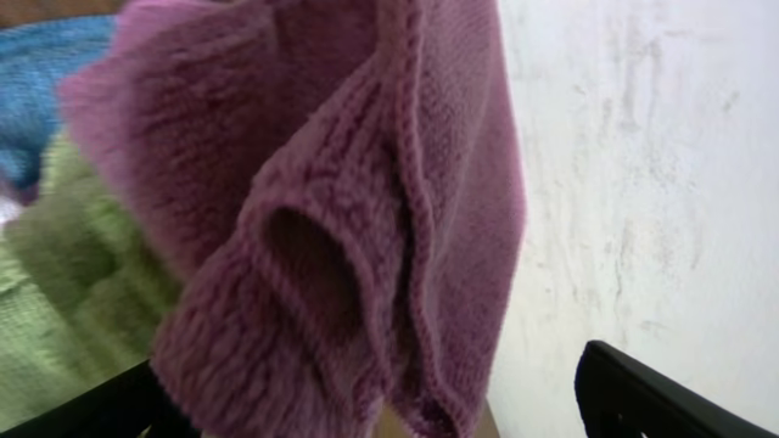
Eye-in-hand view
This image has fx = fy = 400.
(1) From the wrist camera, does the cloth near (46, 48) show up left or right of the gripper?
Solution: left
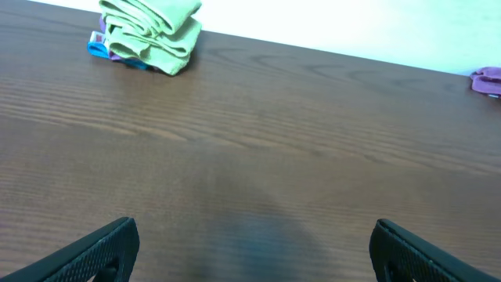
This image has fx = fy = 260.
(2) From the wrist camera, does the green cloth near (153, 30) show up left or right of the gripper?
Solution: left
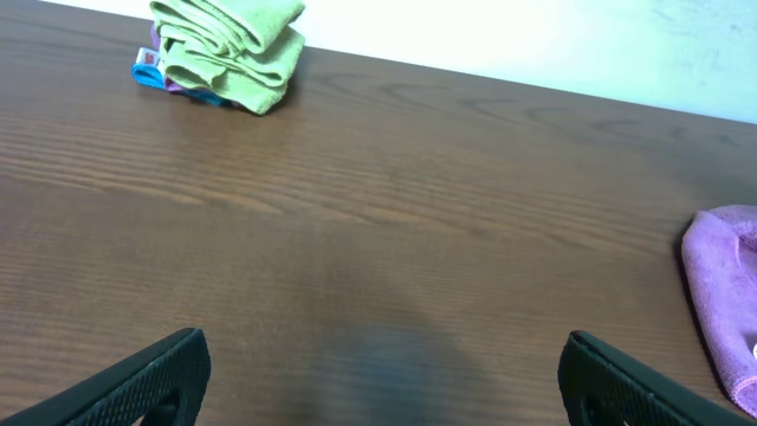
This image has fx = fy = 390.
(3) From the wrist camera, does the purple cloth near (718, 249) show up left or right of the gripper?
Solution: right
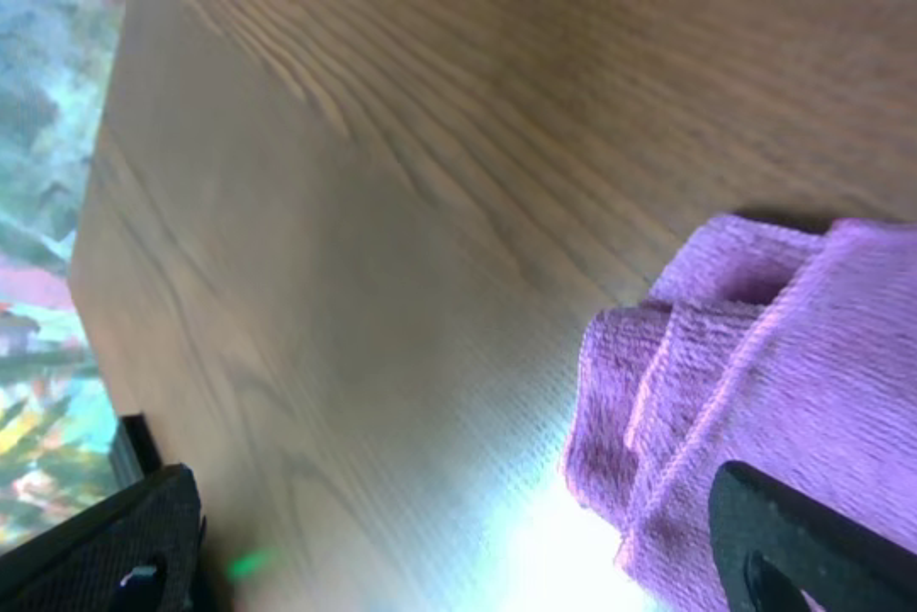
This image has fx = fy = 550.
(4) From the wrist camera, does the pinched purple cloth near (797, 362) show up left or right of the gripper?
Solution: right
